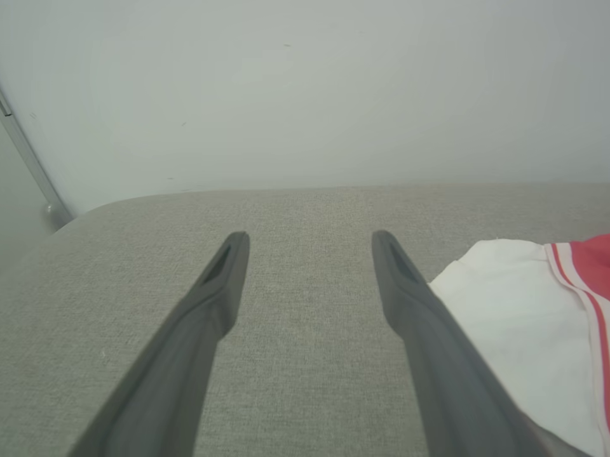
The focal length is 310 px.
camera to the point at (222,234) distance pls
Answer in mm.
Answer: 335 mm
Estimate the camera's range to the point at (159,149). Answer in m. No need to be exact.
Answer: 0.63 m
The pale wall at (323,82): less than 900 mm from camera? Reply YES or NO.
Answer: YES
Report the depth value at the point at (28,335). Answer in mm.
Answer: 248 mm
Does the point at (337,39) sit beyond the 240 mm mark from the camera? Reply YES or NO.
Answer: YES
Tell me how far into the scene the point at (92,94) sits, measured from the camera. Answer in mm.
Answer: 573 mm
